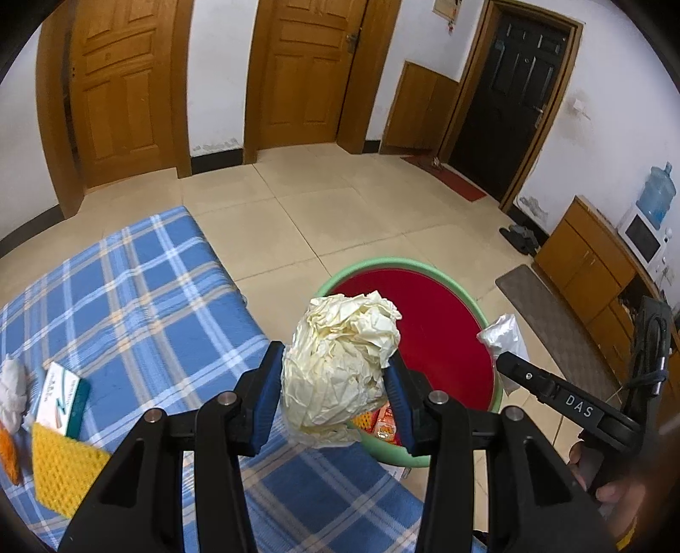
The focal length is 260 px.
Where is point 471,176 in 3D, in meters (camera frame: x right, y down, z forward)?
(1.343, -1.042, 2.204)

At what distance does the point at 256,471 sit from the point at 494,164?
2.654 metres

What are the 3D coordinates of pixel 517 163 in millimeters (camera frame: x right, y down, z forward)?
(1585, -1042, 1724)

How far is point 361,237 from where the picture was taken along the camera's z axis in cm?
123.4

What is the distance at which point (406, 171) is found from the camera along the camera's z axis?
1.930m

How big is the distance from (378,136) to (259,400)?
2.294 m

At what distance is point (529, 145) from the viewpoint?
1544mm

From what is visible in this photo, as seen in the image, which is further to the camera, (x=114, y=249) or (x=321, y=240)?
(x=321, y=240)

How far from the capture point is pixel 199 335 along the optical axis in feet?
0.657

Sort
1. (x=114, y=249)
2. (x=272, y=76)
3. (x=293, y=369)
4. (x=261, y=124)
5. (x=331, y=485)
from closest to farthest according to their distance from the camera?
1. (x=293, y=369)
2. (x=331, y=485)
3. (x=114, y=249)
4. (x=272, y=76)
5. (x=261, y=124)

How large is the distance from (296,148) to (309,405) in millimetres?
2099

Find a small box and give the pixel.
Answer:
(59, 400)

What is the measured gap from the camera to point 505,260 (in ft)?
4.522

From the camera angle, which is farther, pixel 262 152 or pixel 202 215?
pixel 262 152

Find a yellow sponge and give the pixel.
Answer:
[61, 468]

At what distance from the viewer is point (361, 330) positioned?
0.321ft

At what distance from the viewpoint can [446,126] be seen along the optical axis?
2067mm

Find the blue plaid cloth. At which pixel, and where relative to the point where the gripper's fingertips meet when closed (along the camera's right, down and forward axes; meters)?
(140,298), offset (-0.197, -0.018, 0.077)

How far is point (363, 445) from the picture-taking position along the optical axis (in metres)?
0.172

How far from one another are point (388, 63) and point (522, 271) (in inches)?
68.28

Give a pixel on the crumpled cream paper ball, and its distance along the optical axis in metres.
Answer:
[342,364], 0.093 metres
